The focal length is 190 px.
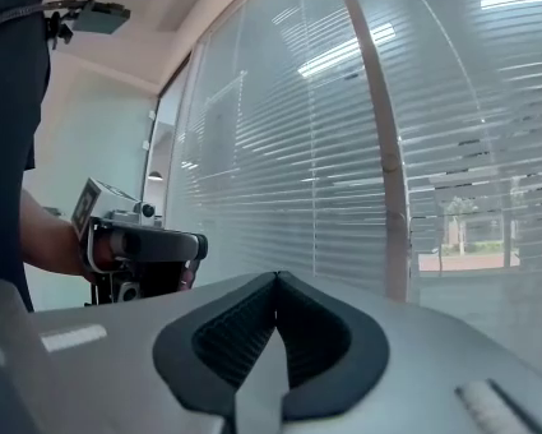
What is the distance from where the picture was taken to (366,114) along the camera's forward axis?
0.304 metres

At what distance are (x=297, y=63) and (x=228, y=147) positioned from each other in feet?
1.190

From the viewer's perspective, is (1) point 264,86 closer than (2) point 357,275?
No

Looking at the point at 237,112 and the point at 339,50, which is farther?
the point at 237,112

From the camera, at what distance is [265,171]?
0.514 meters

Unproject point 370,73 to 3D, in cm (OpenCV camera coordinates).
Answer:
(19.2, -27.0, 27.6)

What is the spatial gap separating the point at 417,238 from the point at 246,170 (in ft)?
1.550

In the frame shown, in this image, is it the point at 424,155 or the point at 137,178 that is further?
the point at 137,178

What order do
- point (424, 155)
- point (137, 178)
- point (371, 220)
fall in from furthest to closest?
point (137, 178) → point (371, 220) → point (424, 155)

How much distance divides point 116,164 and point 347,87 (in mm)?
2016

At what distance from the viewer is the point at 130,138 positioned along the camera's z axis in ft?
5.153

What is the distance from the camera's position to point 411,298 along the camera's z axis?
0.806 feet

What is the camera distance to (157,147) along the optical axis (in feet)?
6.109

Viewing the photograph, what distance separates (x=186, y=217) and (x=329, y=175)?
690mm

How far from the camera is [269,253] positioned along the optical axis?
19.48 inches

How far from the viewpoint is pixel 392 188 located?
0.267 meters

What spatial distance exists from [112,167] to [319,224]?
1974mm

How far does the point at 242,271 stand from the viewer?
0.565m

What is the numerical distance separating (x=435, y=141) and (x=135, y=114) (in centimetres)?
233.3

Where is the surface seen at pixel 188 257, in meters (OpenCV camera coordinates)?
(-0.077, 0.039, 0.176)

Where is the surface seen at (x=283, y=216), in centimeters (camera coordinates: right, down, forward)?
(3.1, -0.1, 46.6)

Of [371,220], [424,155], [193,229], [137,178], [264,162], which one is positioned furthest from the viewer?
[137,178]

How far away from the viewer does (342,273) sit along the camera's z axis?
352 millimetres
